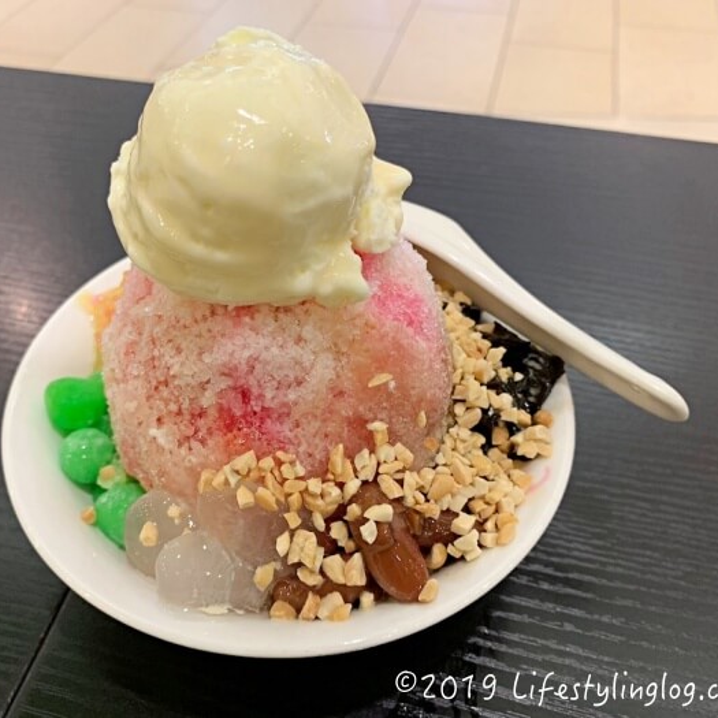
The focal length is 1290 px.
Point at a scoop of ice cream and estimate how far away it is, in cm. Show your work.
Pixel: (256, 181)
Opposite edges: (136, 137), (398, 230)
Apparent size = √((398 − 136)² + (230 − 137)²) = 278 px
Actual size ≈ 6.8 cm
Depth = focal length × actual size / apparent size = 1290 × 6.8 / 278 = 31.6 cm
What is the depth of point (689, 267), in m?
0.488
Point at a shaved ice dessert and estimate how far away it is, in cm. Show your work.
Pixel: (287, 357)
Opposite edges: (205, 54), (361, 607)
Apparent size = √((361 − 205)² + (607 − 54)²) = 575 px
Actual size ≈ 15.1 cm
Depth = focal length × actual size / apparent size = 1290 × 15.1 / 575 = 33.9 cm
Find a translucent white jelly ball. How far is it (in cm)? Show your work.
Pixel: (205, 575)
Opposite edges: (159, 557), (266, 599)
Apparent size = √((266 − 159)² + (599 − 557)²) = 115 px
Actual size ≈ 3.0 cm
Depth = focal length × actual size / apparent size = 1290 × 3.0 / 115 = 33.7 cm
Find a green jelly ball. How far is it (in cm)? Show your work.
Pixel: (115, 509)
Opposite edges: (107, 538), (126, 482)
Apparent size = √((126 − 107)² + (538 − 482)²) = 59 px
Actual size ≈ 1.6 cm
Depth = focal length × actual size / apparent size = 1290 × 1.6 / 59 = 35.0 cm
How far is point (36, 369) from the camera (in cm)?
38.6
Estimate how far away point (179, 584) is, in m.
0.332
